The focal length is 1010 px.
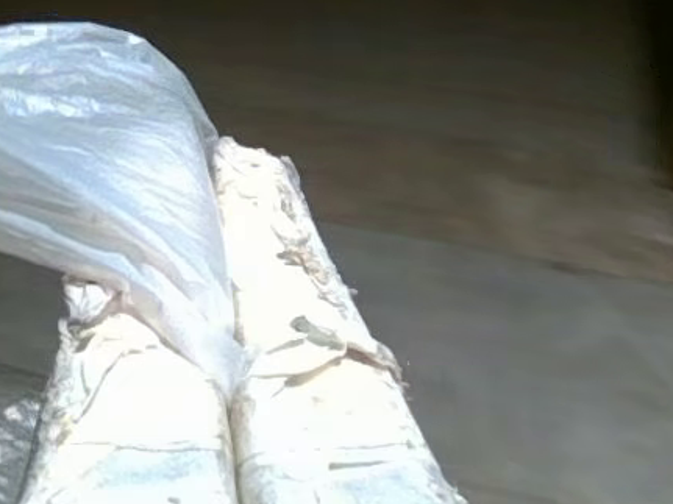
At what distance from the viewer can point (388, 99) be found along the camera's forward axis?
1.588 metres

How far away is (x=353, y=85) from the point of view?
5.294ft

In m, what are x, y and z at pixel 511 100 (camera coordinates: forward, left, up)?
(1.612, -0.250, 0.227)

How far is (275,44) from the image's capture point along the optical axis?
1694 millimetres

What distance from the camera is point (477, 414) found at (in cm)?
112.9

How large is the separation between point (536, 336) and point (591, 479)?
0.644 feet

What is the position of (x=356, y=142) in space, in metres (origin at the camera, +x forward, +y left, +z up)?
(1.492, -0.021, 0.156)

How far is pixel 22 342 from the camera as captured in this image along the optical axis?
1.132 metres

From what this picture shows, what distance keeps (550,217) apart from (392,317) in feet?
0.969

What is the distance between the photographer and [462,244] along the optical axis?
134.4 cm

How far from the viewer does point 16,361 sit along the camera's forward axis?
1.110 metres

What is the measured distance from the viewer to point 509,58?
5.625ft

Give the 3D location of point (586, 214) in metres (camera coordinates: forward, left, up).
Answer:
(1.412, -0.310, 0.049)

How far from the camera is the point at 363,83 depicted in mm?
1624
